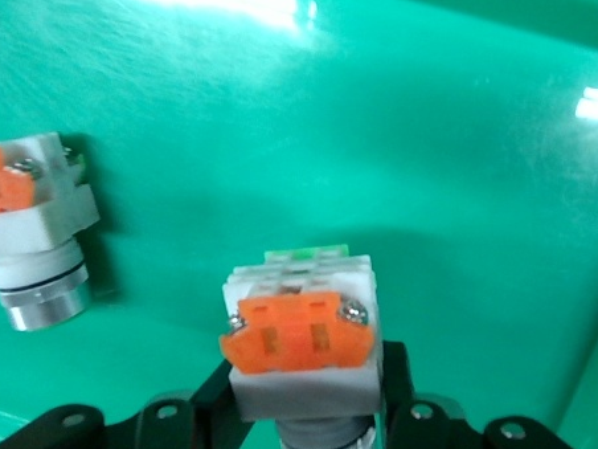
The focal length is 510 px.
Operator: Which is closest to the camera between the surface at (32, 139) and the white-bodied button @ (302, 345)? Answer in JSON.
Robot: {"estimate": "white-bodied button @ (302, 345)"}
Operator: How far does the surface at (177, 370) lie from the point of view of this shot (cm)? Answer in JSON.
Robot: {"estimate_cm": 21.1}
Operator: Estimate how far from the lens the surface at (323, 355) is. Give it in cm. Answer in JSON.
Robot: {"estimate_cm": 12.3}
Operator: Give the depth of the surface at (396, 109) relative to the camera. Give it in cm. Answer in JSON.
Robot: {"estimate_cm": 16.5}
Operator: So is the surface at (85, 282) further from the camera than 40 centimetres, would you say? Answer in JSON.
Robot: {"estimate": false}
